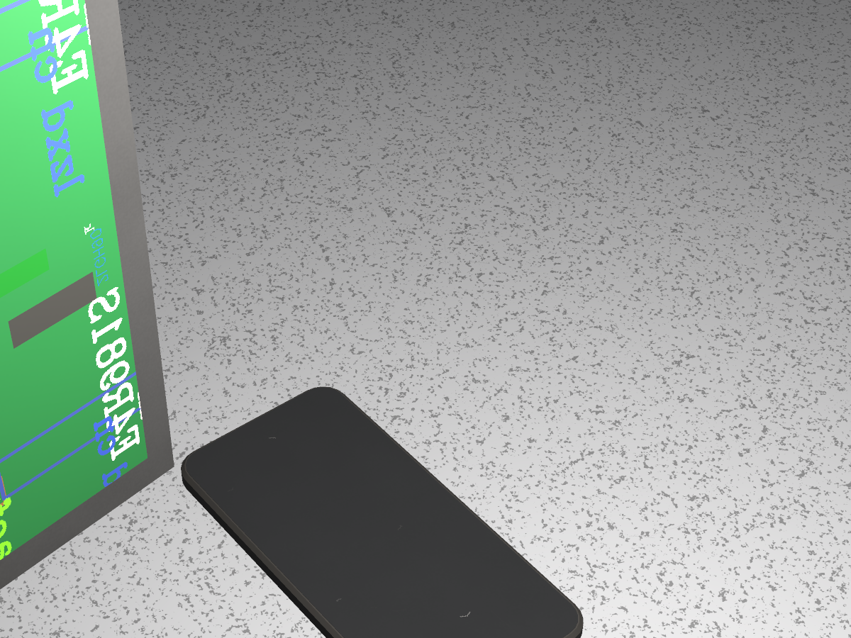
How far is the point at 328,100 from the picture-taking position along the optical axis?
795mm

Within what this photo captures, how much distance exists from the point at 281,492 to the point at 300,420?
38 mm

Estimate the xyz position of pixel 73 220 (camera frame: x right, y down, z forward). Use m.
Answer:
(-0.083, -0.023, 0.370)

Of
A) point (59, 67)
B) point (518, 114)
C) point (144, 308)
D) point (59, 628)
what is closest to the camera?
point (59, 67)

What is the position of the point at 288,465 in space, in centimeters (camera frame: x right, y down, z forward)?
(-5.2, 5.6, 59.7)

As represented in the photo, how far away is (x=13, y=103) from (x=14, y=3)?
0.023m

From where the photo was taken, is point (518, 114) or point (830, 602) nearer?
point (830, 602)

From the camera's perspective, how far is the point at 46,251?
0.368 meters

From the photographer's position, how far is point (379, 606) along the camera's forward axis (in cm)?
54.8

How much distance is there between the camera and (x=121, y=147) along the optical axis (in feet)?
1.218

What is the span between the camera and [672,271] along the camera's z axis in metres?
0.701

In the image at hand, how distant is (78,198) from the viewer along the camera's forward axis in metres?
0.368

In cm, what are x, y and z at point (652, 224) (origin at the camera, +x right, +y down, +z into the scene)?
(10.5, -4.4, 72.6)

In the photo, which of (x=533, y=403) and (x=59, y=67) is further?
(x=533, y=403)

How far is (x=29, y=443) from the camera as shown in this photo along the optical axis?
0.396m

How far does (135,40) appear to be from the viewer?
2.730ft

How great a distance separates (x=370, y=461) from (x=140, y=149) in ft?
0.791

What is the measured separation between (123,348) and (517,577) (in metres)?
0.207

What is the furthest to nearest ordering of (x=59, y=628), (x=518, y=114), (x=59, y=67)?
(x=518, y=114) > (x=59, y=628) > (x=59, y=67)

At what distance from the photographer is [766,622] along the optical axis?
0.557 m

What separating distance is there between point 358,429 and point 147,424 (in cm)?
18.8

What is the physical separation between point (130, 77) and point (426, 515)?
0.336 meters
